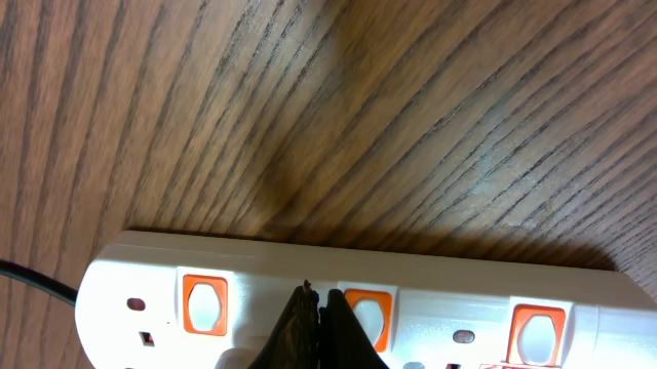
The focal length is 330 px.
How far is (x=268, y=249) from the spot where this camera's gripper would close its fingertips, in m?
0.03

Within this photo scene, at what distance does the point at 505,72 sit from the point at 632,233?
2.97 inches

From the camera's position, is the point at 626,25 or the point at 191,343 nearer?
the point at 626,25

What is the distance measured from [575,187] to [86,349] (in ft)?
0.58

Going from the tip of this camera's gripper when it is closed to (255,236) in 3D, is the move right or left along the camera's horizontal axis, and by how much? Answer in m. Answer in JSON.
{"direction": "left", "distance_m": 0.026}

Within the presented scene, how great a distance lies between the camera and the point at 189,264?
108 millimetres

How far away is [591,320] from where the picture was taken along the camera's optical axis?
10.4cm

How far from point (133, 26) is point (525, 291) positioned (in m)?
0.14

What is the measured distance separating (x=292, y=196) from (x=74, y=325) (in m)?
0.14

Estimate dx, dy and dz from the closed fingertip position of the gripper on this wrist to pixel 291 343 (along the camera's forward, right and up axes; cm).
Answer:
(-3.2, -0.6, 0.5)

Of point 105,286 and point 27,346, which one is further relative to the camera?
point 27,346

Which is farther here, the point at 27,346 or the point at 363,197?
the point at 27,346

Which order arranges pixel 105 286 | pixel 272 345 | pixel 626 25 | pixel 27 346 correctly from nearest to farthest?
pixel 272 345
pixel 626 25
pixel 105 286
pixel 27 346

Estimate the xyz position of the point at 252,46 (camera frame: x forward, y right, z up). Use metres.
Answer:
(0.093, -0.021, 0.038)

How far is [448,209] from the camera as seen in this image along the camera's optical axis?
0.369ft

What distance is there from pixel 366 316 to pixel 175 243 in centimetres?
7.1

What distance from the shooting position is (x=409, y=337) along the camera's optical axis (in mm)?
107

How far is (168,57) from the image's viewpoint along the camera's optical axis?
0.316 ft

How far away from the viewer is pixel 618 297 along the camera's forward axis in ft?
0.35

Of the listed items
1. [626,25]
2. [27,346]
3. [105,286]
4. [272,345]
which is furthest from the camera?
[27,346]

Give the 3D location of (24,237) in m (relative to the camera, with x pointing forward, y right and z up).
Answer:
(0.136, -0.125, -0.022)

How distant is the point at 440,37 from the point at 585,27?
0.04 m

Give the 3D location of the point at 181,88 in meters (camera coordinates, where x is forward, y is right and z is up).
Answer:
(0.100, -0.044, 0.029)

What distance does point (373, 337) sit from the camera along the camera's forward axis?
0.11 meters

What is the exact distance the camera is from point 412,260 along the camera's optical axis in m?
0.12

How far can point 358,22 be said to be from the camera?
8.8cm

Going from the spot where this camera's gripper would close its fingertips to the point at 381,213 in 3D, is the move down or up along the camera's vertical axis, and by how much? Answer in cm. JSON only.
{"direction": "up", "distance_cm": 2.4}
